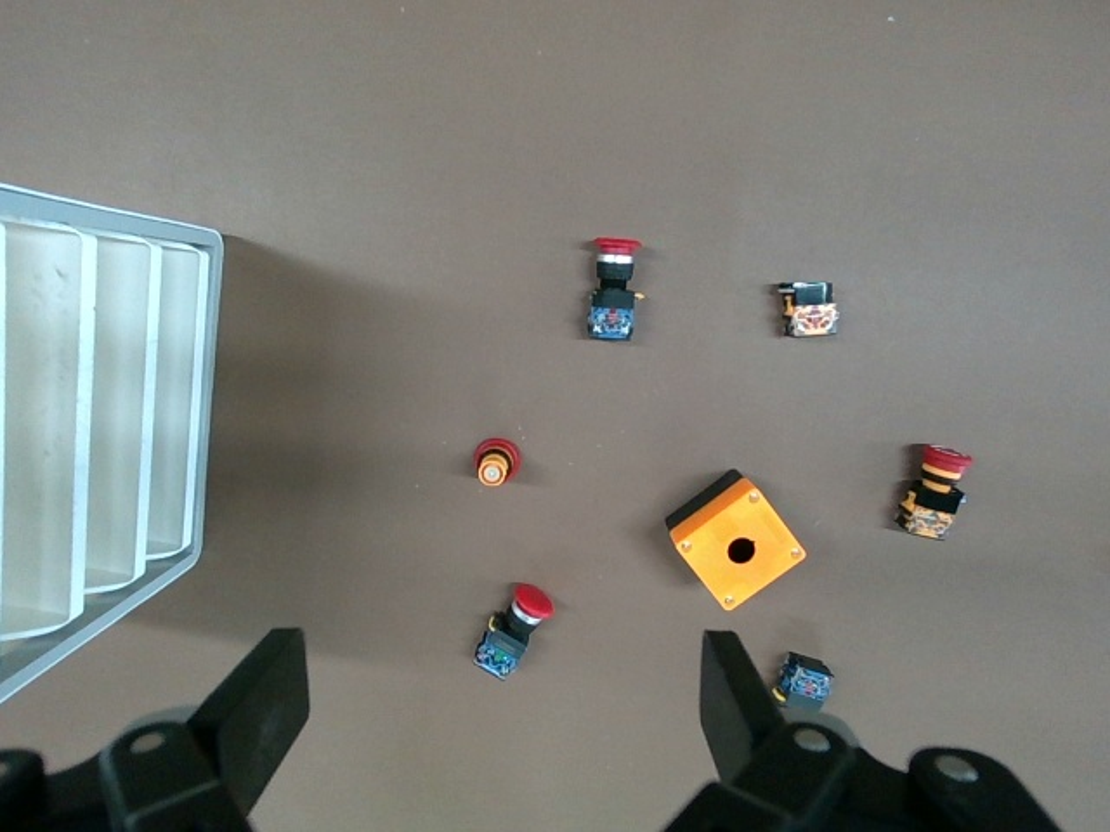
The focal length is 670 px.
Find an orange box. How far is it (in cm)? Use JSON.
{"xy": [731, 536], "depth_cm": 52.0}
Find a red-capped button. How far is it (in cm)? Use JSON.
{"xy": [533, 602], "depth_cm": 57.3}
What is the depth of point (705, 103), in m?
0.522
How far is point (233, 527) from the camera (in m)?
0.586
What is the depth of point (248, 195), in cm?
53.5
